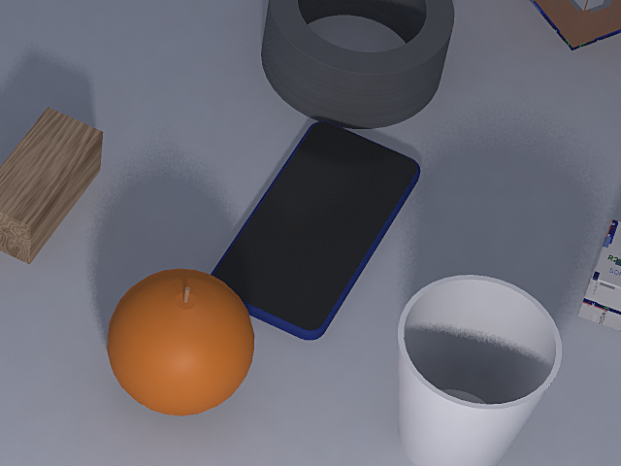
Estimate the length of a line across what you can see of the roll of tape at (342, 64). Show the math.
Actual span ≈ 10.7 cm
Edge pixels: (262, 64), (443, 64)
Span in pixels = 443 - 262 = 181 px
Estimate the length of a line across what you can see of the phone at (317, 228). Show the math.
Actual span ≈ 7.1 cm
Edge pixels: (263, 195), (368, 260)
Span in pixels = √((368 - 263)² + (260 - 195)²) = 123 px
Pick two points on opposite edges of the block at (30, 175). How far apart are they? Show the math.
Actual span ≈ 4.7 cm
Edge pixels: (7, 158), (72, 206)
Span in pixels = √((72 - 7)² + (206 - 158)²) = 81 px
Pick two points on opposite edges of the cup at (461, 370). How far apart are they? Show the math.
Actual span ≈ 8.0 cm
Edge pixels: (398, 370), (557, 370)
Span in pixels = 557 - 398 = 159 px
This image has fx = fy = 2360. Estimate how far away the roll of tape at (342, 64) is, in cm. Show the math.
Depth = focal length · actual span / span in pixels = 2360 · 10.7 / 181 = 139.5 cm
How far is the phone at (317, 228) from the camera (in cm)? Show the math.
Depth = focal length · actual span / span in pixels = 2360 · 7.1 / 123 = 136.2 cm
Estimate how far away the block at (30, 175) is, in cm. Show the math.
Depth = focal length · actual span / span in pixels = 2360 · 4.7 / 81 = 136.9 cm
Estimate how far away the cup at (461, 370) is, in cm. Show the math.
Depth = focal length · actual span / span in pixels = 2360 · 8.0 / 159 = 118.7 cm
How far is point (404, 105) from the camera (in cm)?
137.5
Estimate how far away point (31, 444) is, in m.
1.215
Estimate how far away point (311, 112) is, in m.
1.376
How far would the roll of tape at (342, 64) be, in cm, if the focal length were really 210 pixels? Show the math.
Depth = focal length · actual span / span in pixels = 210 · 10.7 / 181 = 12.4 cm
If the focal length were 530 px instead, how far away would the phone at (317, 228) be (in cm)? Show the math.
Depth = focal length · actual span / span in pixels = 530 · 7.1 / 123 = 30.6 cm
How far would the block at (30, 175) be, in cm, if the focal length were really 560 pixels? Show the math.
Depth = focal length · actual span / span in pixels = 560 · 4.7 / 81 = 32.5 cm
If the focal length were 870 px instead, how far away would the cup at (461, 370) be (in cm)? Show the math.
Depth = focal length · actual span / span in pixels = 870 · 8.0 / 159 = 43.8 cm
